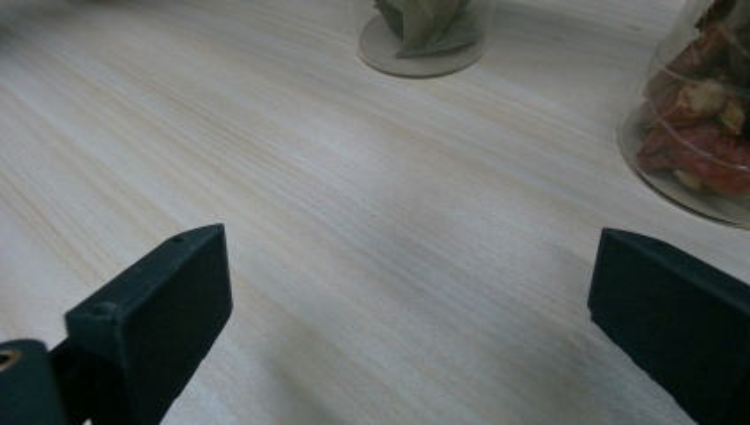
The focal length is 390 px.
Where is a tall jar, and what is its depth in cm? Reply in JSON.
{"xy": [423, 38], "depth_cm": 16.1}
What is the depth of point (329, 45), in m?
0.190
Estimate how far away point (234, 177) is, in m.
0.146
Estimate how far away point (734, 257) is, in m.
0.112
